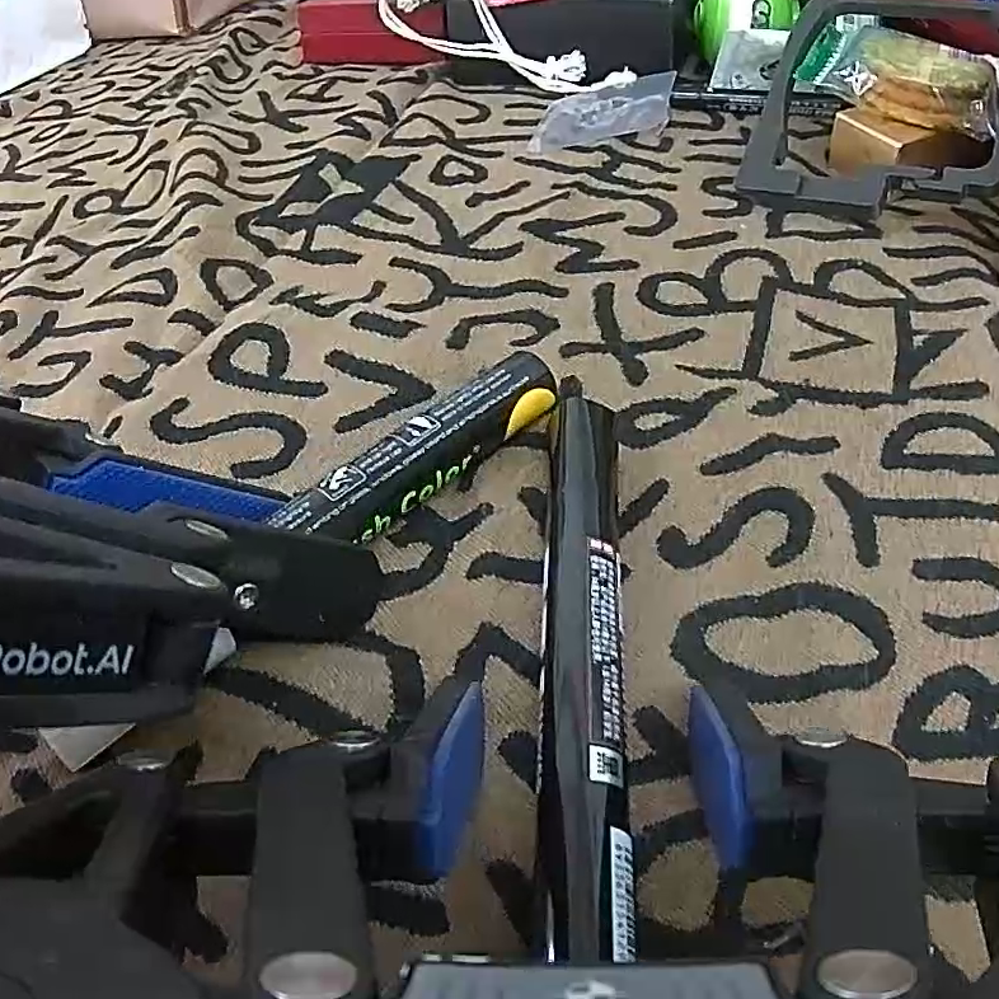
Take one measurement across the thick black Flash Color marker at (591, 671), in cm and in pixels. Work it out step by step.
Physical span ≈ 1.3 cm
Edge pixels: (543, 671), (622, 671)
Span in the image = 622 - 543 = 79 px
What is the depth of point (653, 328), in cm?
25.7
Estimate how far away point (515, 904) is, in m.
0.138
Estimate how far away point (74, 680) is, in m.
0.101
